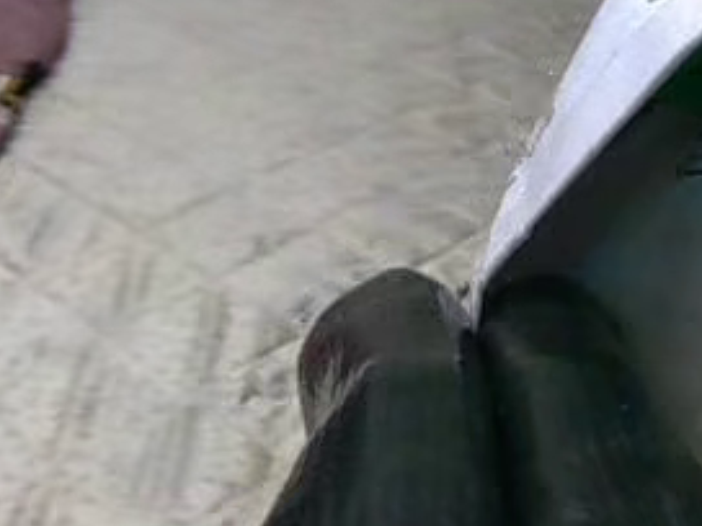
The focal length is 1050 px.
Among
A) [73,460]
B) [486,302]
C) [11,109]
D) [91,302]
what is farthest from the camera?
[11,109]

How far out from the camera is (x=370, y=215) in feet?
2.799

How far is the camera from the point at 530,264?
0.087 meters

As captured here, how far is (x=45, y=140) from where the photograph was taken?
971 millimetres

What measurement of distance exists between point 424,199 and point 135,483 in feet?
1.191

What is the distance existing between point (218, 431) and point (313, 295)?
5.89 inches

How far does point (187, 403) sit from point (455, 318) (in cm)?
61.1

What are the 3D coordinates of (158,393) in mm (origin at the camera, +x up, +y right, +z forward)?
(-85, -125, 688)

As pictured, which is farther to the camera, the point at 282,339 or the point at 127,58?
the point at 127,58

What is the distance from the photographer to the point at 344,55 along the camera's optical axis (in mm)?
1108

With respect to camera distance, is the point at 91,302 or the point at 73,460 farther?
the point at 91,302

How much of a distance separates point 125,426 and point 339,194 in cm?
30.1

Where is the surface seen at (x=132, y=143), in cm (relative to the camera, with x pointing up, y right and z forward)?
(10.8, -19.8, 96.4)

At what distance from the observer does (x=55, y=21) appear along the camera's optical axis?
1151 millimetres

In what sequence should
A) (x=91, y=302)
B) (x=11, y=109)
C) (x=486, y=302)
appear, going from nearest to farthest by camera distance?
(x=486, y=302)
(x=91, y=302)
(x=11, y=109)

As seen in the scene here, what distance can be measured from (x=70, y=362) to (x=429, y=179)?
34.5 cm

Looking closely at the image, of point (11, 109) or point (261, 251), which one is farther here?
point (11, 109)

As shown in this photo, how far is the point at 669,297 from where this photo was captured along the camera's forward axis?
0.300 ft

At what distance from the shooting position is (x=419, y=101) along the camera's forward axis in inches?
40.14

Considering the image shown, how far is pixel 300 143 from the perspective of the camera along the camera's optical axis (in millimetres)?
957

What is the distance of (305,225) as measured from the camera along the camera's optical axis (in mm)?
845

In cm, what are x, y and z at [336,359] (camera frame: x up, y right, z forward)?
(-0.8, -0.1, 8.1)
